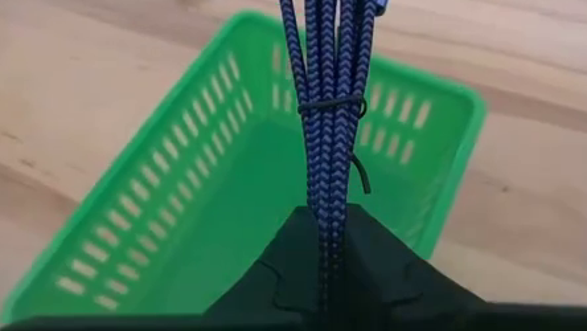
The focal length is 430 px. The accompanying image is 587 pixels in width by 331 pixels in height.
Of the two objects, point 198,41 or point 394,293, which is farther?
point 198,41

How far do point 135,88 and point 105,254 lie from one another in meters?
0.117

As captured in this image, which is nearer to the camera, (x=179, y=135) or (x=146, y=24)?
(x=179, y=135)

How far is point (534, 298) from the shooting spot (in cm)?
18.6

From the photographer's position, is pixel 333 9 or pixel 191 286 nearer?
pixel 333 9

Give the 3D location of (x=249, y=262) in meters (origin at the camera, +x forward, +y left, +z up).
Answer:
(0.195, 0.020, -0.044)

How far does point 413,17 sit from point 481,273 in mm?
154

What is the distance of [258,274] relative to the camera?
0.070 meters

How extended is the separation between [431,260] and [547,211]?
0.061m

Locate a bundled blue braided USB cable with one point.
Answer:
[325,31]

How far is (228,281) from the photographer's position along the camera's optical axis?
0.191 m

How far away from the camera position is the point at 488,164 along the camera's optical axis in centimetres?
21.5

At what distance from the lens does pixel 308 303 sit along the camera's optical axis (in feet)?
0.204

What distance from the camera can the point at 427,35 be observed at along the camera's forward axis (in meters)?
0.254

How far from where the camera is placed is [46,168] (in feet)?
0.736

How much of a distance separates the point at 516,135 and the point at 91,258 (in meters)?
0.205

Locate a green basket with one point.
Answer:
[261,176]

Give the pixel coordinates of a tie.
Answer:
(328, 107)

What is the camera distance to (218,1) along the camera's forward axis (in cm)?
27.4

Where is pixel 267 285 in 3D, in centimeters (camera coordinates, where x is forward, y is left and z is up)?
(6.6, 0.4, -1.8)
